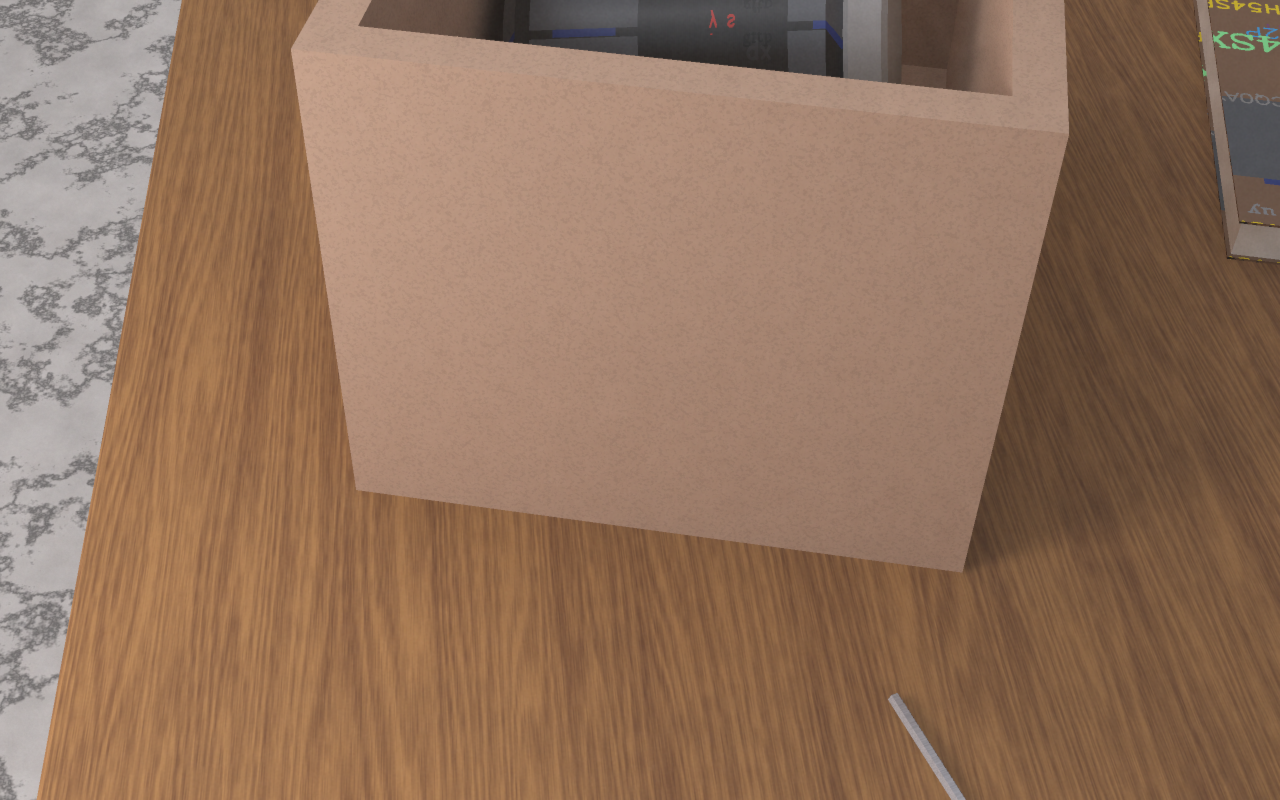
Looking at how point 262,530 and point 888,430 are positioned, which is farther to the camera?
point 262,530

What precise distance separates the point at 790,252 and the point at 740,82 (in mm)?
51

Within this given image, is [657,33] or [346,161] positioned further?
[657,33]

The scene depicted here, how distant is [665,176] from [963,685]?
18.1 centimetres

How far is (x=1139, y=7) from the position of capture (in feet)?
2.552

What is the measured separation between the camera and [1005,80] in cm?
44.8

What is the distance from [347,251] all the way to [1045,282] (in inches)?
11.25

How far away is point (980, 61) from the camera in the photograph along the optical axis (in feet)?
1.786

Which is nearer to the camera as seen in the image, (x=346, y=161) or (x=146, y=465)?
(x=346, y=161)

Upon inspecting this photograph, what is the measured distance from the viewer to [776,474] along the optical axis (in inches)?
20.21

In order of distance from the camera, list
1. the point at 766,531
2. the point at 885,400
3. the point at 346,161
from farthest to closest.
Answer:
the point at 766,531, the point at 885,400, the point at 346,161

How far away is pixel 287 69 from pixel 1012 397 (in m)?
0.349

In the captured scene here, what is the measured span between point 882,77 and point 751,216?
0.435ft

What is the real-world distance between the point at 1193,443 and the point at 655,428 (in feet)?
0.651

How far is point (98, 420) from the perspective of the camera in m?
1.433

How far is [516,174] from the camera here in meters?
0.448

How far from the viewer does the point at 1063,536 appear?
54.3 centimetres

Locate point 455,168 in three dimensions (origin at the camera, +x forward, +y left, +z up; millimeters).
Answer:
(450, 50, 63)

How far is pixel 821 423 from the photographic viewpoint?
0.495 metres

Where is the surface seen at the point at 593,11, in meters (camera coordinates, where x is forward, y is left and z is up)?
(0.566, 0.016, 0.132)

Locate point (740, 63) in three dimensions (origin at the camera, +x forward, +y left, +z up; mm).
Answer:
(557, -34, 113)

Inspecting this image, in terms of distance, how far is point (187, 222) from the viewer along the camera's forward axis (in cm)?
65.0

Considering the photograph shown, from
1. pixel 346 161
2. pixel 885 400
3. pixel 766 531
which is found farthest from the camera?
pixel 766 531
